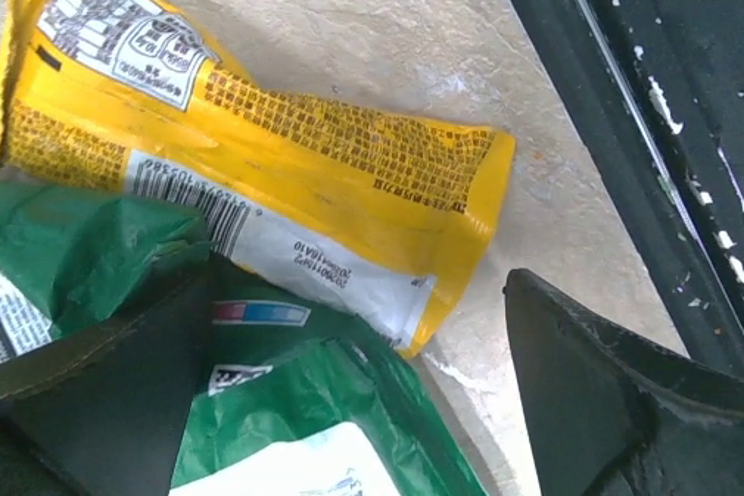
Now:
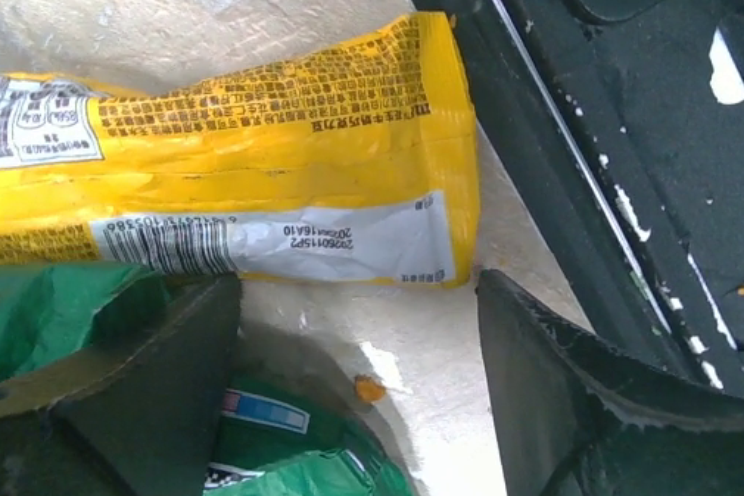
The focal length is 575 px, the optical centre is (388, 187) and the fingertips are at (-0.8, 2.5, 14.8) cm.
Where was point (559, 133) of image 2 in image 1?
[590, 36]
